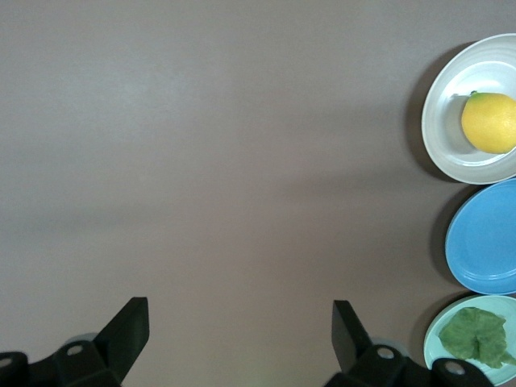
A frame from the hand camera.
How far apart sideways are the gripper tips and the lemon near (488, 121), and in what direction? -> 29.8 centimeters right, more or less.
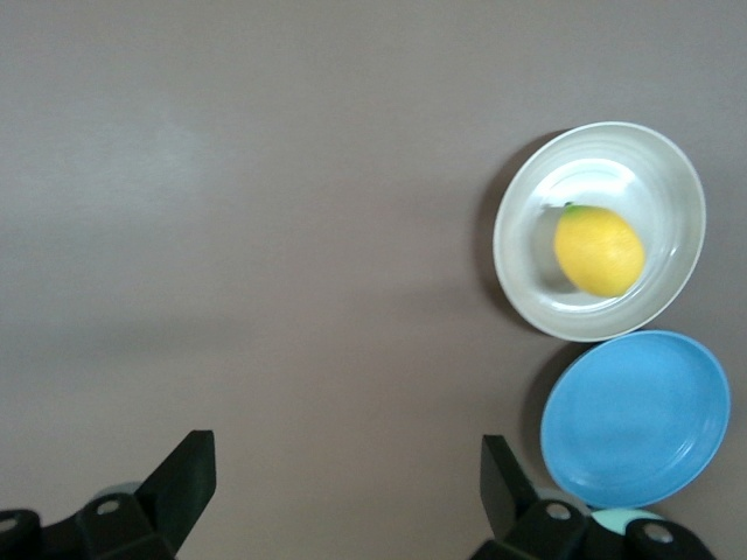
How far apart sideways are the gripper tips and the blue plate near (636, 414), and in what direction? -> 28.1 centimeters right, more or less.
